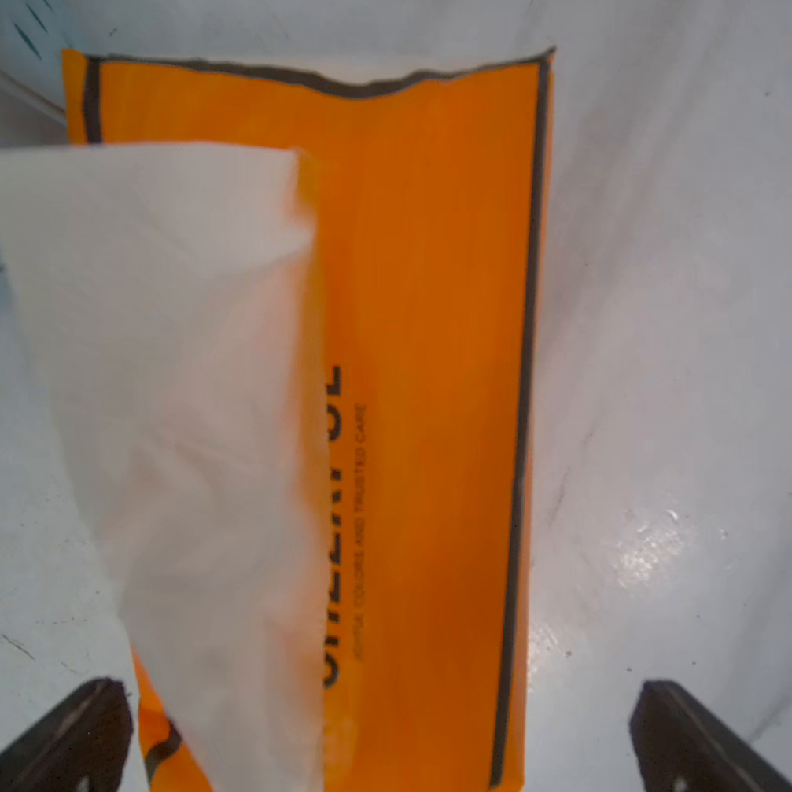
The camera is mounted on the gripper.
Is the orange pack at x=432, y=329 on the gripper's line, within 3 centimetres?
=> no
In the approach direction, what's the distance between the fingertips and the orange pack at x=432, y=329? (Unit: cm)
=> Estimated 2.6 centimetres.
